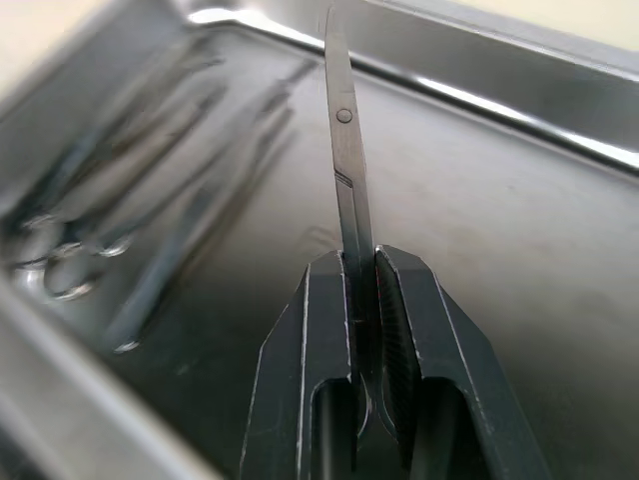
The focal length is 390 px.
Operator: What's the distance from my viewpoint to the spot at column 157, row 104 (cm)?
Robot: 20.2 cm.
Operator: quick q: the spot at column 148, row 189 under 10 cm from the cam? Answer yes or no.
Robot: No.
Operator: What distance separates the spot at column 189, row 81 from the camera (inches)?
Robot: 8.2 in.
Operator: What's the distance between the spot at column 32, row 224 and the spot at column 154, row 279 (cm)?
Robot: 6.7 cm.
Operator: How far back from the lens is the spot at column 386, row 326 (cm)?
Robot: 7.5 cm.
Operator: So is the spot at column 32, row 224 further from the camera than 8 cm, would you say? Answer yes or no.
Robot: Yes.
